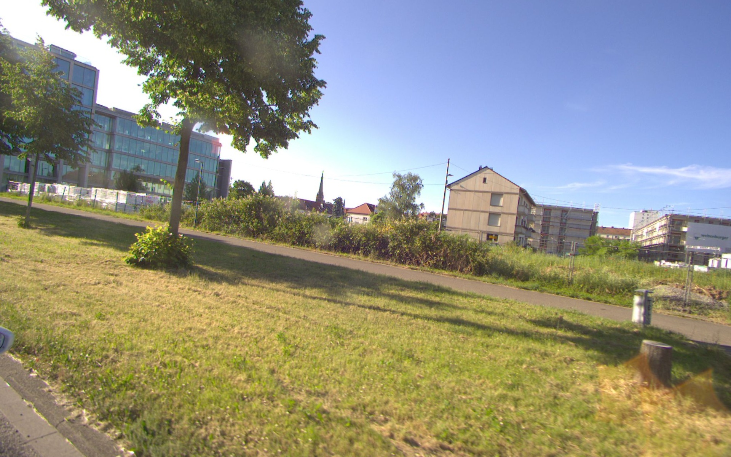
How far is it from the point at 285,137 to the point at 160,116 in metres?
4.13

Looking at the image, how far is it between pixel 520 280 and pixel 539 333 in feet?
29.2

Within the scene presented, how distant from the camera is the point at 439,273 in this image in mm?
15613

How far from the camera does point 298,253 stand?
1789 cm

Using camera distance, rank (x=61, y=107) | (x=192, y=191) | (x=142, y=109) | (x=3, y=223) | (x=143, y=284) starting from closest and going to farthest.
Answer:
(x=143, y=284)
(x=142, y=109)
(x=61, y=107)
(x=3, y=223)
(x=192, y=191)

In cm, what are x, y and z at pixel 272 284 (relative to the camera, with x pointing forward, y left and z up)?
(936, 235, -109)

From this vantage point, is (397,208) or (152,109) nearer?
(152,109)

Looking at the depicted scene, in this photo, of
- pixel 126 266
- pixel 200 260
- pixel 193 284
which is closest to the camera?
pixel 193 284

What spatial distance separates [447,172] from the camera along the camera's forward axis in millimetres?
35519

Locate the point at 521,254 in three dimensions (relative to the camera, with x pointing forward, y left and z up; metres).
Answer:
(24.21, -9.91, -1.01)

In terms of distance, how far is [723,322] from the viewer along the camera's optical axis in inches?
451

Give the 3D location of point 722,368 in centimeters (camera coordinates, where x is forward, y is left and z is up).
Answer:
(570, -539, -190)

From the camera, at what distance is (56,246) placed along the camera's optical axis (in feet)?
35.8

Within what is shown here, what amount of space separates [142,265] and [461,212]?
51315mm

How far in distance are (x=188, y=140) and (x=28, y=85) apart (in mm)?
9425

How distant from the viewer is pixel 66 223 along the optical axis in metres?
18.7

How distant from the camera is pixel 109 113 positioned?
7369 centimetres

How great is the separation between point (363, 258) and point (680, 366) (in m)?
13.8

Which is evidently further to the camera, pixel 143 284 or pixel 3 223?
pixel 3 223

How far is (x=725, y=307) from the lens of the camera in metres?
12.4

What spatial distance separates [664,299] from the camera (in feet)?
43.4

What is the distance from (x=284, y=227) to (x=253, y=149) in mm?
11210
